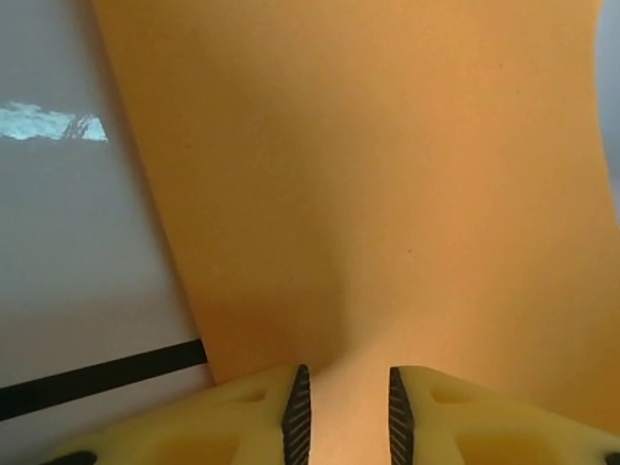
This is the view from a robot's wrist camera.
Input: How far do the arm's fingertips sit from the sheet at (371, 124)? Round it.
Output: approx. 0.04 meters
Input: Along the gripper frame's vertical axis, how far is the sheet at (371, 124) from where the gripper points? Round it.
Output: 0.04 meters up
